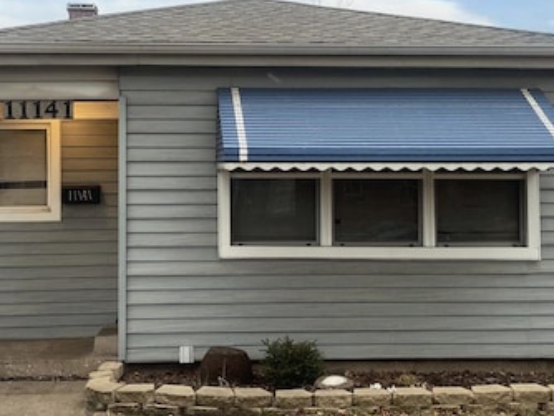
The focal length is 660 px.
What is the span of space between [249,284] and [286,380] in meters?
0.92

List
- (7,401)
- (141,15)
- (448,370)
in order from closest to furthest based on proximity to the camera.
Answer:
(7,401) < (448,370) < (141,15)

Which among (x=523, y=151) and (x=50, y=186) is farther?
(x=50, y=186)

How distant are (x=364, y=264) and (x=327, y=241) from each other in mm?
404

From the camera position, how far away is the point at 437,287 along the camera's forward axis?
6188 mm

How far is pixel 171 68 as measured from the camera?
5867 mm

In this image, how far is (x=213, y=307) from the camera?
232 inches

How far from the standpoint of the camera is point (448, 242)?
20.4 ft

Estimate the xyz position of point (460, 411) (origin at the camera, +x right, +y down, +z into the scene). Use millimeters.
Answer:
(1379, 1551, 5222)

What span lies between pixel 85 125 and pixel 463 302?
14.3ft

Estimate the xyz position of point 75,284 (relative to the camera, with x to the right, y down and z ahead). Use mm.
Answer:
(-2264, 856, 7219)

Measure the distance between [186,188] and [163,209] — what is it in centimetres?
29

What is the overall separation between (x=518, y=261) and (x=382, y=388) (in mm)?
1821

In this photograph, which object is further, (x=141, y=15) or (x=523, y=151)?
(x=141, y=15)

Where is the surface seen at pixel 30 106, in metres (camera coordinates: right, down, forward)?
(-2.50, -1.03, 6.45)

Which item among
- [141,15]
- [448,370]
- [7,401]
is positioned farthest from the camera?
[141,15]

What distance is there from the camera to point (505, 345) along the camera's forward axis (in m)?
6.26

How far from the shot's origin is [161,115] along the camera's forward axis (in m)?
5.87

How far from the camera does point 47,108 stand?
257 inches

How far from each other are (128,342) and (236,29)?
3.24m

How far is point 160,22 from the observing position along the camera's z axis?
688 centimetres

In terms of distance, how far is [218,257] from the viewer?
5.89 meters

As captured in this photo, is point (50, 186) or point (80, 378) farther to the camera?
point (50, 186)
